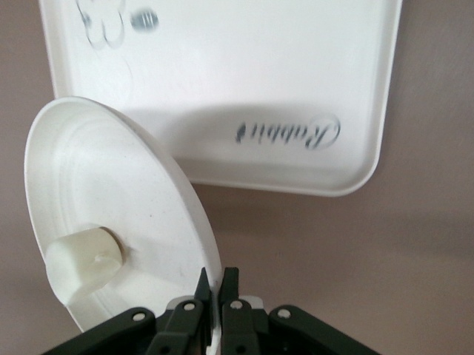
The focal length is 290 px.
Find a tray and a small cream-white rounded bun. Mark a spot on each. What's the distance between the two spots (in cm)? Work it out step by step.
Tray: pixel (264, 92), depth ≈ 23.2 cm
Small cream-white rounded bun: pixel (83, 260), depth ≈ 18.1 cm
Offset in the image plane ≈ 17.1 cm
Depth offset = 23.2 − 18.1 = 5.1 cm
Distance = √(offset in the image plane² + depth offset²) = √(17.1² + 5.1²) = 17.8 cm
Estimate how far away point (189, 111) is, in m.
0.255
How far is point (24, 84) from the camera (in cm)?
31.2
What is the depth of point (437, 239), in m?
0.227
